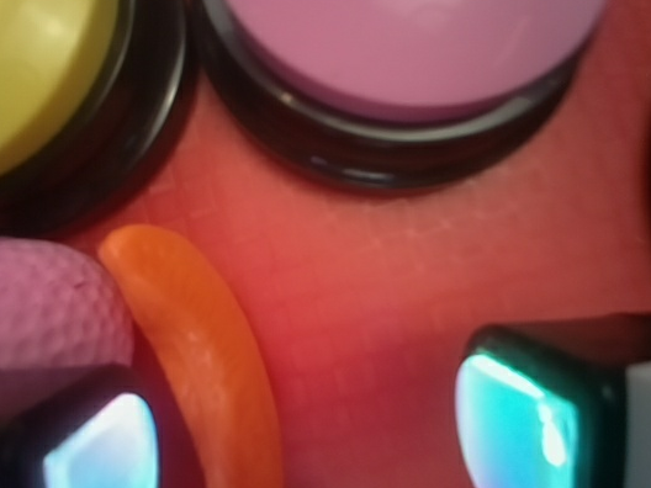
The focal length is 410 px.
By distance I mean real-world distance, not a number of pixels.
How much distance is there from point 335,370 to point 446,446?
3.0cm

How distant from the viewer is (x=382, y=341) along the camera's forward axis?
3.58 inches

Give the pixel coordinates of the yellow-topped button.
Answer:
(10, 53)

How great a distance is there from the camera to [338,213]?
9.3cm

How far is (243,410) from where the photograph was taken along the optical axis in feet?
0.243

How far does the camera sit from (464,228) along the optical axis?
94mm

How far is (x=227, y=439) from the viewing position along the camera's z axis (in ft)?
0.232

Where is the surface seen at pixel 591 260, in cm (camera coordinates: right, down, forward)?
(6.3, 0.4, 9.5)

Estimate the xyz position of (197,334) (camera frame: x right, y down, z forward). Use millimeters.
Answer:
(-23, 16, 73)

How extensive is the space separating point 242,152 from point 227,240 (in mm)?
21

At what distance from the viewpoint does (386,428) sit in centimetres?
9.0

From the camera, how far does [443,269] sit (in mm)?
93

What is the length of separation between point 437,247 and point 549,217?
0.093ft

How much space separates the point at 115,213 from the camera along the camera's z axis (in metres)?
0.090

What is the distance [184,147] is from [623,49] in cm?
11.3
